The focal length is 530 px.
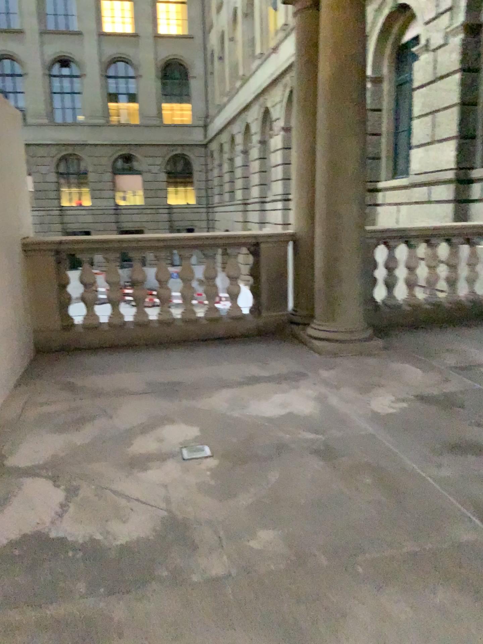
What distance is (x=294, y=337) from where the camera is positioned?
16.4ft

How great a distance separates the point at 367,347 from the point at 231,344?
1204mm

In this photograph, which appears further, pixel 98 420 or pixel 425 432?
pixel 98 420

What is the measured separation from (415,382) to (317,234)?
4.88 ft

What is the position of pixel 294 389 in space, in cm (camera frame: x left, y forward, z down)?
(-37, 366, 51)

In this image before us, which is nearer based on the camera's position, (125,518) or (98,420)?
(125,518)

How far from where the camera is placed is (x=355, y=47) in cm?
406

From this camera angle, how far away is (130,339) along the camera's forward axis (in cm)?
487

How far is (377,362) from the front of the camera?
422cm

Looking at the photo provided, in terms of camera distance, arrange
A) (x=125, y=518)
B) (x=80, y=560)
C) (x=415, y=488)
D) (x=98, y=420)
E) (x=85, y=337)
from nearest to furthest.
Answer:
(x=80, y=560), (x=125, y=518), (x=415, y=488), (x=98, y=420), (x=85, y=337)

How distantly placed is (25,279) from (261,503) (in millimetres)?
3037

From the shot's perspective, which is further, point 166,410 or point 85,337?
point 85,337

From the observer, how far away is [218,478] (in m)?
2.44

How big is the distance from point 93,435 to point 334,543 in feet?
5.12

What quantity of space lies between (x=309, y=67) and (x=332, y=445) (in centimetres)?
350

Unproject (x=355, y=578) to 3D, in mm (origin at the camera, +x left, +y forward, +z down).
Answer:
(-374, 1751, 864)

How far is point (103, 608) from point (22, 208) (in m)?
3.51

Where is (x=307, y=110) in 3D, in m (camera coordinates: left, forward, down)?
(-0.60, 4.79, -1.83)

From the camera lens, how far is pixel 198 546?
1941mm

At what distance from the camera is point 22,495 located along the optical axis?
2.33 metres

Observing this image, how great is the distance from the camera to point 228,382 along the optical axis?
3.86 metres

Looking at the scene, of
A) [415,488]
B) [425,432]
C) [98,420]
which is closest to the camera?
[415,488]

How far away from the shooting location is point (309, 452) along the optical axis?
2.69 meters
